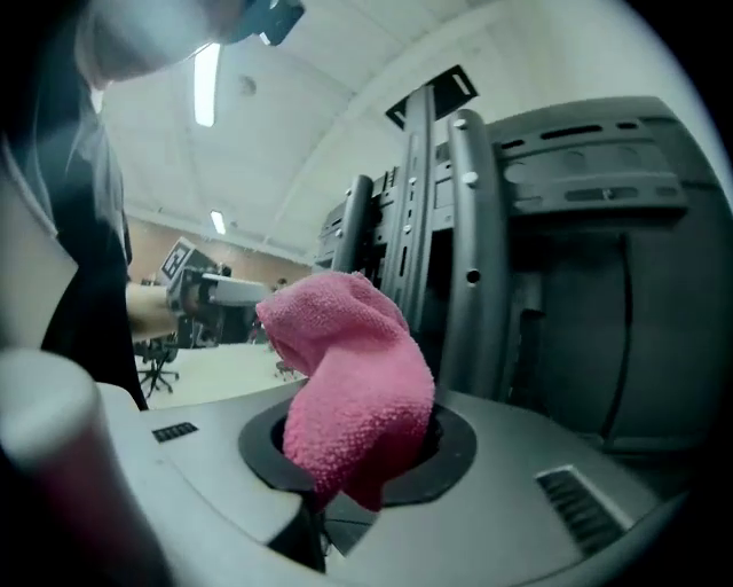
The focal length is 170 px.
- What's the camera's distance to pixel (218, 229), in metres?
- 2.98 metres
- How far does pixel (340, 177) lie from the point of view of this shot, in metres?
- 2.01 metres
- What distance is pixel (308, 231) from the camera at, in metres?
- 3.71 metres
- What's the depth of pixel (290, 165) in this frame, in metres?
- 1.80 metres
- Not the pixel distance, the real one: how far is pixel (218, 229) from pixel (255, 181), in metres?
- 1.84 metres
